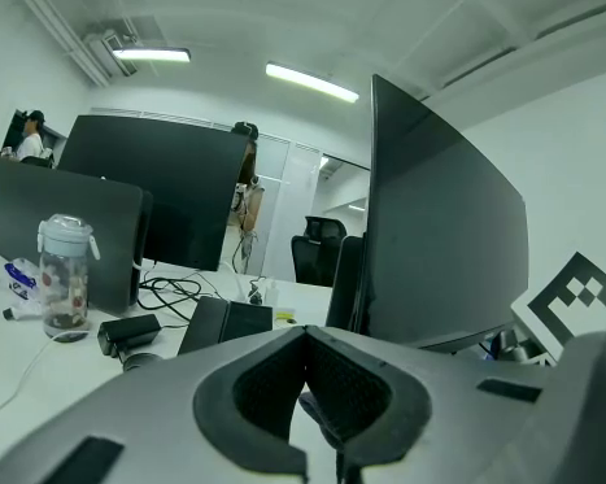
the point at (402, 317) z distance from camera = 19.6 centimeters
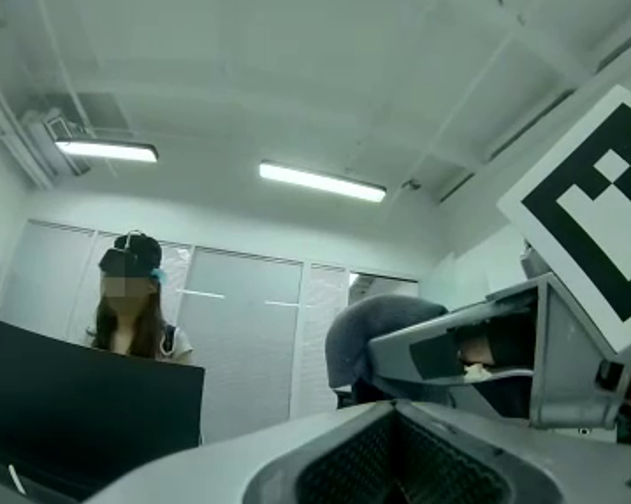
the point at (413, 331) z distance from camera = 11.8 centimeters
